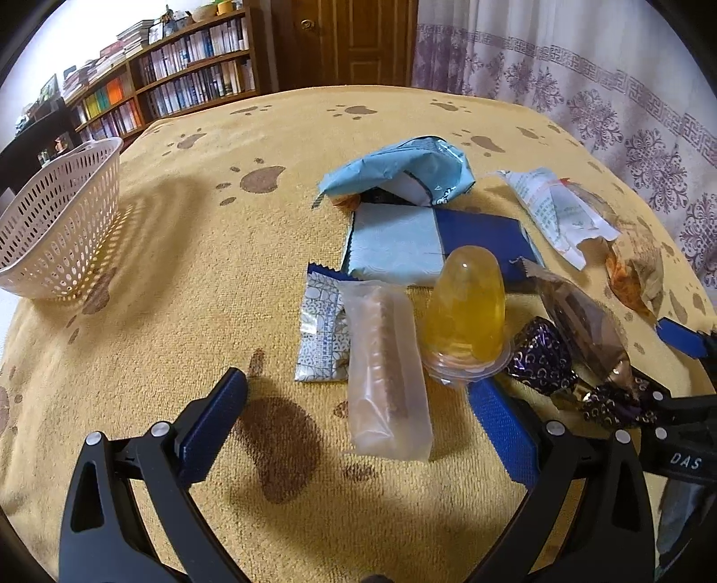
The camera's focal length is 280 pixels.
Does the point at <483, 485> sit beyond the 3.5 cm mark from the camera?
yes
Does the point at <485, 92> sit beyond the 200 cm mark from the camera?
no
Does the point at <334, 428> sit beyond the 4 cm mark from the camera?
yes
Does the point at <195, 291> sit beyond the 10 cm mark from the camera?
yes
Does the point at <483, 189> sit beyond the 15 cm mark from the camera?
yes
